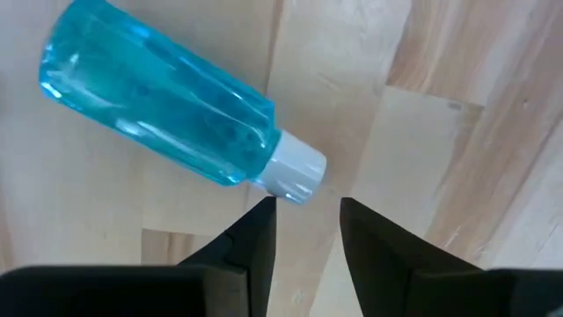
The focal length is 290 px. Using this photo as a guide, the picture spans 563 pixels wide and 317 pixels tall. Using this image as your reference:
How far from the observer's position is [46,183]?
0.375ft

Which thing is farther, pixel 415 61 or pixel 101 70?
pixel 415 61

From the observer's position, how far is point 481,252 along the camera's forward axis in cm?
14.4

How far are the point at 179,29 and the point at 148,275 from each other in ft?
0.28

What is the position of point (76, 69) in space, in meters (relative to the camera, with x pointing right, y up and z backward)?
(-0.058, 0.026, -0.080)

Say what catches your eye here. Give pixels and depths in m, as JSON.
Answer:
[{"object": "white cap", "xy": [295, 172], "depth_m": 0.097}, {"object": "small blue tube", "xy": [158, 111], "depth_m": 0.088}]

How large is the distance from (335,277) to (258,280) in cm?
8.6

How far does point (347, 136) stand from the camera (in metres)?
0.12

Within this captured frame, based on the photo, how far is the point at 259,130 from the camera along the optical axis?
9.3 centimetres

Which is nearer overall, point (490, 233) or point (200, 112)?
point (200, 112)

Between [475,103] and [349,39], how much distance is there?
5.8cm

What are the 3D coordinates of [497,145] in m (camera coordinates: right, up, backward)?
(0.093, 0.006, -0.121)

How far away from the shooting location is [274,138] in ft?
0.31

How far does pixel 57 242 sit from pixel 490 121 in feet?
0.63

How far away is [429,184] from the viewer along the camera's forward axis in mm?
127

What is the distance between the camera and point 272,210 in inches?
3.66

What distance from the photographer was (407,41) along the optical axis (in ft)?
0.34

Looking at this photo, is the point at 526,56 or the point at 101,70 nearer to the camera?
the point at 101,70
